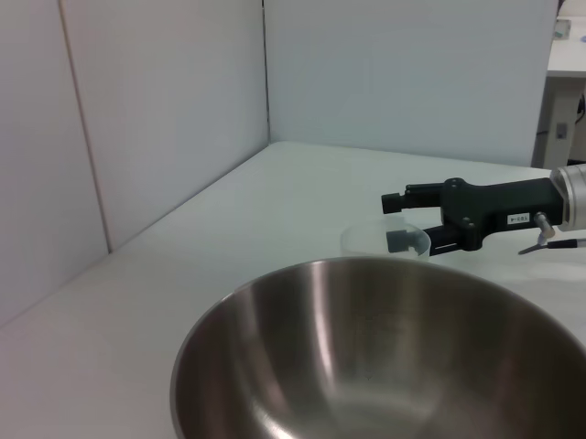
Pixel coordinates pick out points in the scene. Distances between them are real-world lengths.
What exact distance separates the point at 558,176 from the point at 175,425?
37.4cm

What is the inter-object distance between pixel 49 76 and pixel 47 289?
0.636ft

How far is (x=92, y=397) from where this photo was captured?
1.338 feet

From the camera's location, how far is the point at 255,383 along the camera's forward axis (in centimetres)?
36.4

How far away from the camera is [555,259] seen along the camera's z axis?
1.811 ft

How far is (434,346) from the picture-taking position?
1.269 feet

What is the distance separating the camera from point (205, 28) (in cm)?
68.1

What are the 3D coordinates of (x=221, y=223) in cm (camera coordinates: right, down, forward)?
(-7.7, 0.2, 64.9)

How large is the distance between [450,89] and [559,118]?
3.255 feet

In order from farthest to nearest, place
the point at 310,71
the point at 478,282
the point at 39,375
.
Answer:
the point at 310,71 → the point at 39,375 → the point at 478,282

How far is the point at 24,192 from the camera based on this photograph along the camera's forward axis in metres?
0.481

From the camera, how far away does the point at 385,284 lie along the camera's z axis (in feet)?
1.302

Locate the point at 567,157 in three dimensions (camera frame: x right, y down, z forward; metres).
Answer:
(0.809, -0.186, 1.627)

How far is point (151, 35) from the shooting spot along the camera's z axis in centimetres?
59.2

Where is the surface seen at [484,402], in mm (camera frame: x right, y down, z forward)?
(127, 116, 361)

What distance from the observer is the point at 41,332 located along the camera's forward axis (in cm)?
47.8

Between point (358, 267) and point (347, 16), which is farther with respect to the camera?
point (347, 16)

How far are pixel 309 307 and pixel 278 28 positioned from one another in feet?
1.781

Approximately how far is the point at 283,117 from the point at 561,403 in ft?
2.118

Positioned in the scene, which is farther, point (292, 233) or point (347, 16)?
point (347, 16)

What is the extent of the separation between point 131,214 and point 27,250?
13.6cm

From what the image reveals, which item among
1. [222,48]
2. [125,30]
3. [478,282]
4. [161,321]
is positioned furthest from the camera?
[222,48]

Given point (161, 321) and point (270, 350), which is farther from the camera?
point (161, 321)
